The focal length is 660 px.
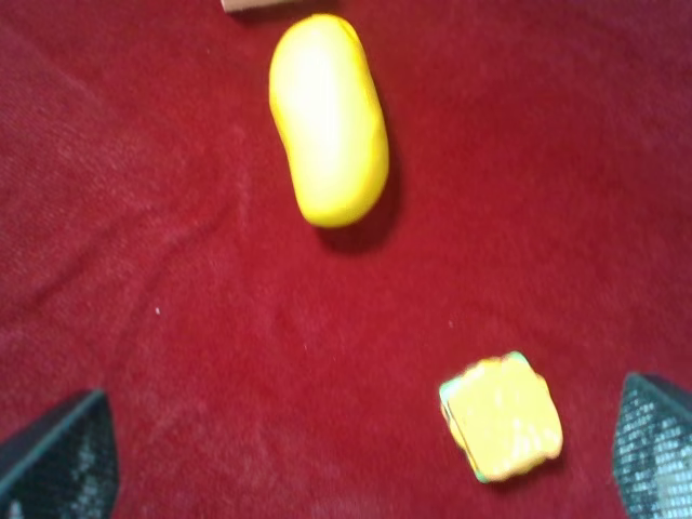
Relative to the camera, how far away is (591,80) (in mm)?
417

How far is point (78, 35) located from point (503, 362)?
32.3 cm

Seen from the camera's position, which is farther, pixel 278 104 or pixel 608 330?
pixel 608 330

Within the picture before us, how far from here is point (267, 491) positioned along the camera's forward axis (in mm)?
366

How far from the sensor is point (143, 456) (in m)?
0.368

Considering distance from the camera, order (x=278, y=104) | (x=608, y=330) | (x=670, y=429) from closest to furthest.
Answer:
1. (x=670, y=429)
2. (x=278, y=104)
3. (x=608, y=330)

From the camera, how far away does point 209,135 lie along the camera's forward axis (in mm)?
402

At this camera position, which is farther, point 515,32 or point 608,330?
point 515,32

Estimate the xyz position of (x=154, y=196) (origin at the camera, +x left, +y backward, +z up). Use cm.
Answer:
(11.6, -39.5, 3.8)

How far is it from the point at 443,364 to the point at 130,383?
0.586 ft

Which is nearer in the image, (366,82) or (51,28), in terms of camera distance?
(366,82)

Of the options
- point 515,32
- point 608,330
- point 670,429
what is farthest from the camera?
point 515,32

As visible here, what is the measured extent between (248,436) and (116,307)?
106mm

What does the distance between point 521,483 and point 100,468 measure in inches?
12.36

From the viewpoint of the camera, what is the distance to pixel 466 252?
39.4 cm

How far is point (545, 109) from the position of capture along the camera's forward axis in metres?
0.412

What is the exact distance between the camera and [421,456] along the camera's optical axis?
14.60 inches

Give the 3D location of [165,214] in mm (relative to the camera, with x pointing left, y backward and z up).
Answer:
(108, -393, 27)

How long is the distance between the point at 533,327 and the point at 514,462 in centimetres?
8.2

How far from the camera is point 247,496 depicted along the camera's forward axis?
1.198 ft

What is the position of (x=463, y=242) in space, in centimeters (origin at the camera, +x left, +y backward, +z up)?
(-6.9, -39.5, 1.0)

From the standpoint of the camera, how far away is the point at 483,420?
1.140 feet

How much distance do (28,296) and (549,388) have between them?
30.4 centimetres
